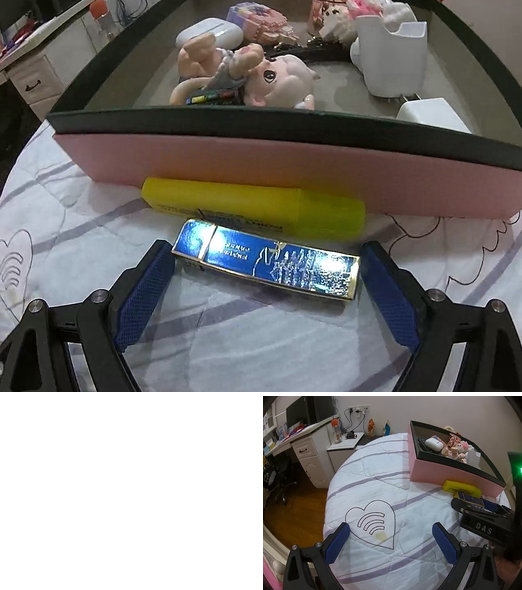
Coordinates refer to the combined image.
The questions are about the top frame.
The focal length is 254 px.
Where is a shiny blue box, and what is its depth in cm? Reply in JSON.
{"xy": [269, 262], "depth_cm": 9.7}
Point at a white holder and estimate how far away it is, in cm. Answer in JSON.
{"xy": [392, 59], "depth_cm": 13.2}
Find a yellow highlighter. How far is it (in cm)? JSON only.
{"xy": [253, 209], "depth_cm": 10.3}
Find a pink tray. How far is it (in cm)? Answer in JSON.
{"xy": [310, 178], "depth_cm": 10.0}
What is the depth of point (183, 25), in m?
0.224
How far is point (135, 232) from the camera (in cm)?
11.8
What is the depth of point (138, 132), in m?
0.094
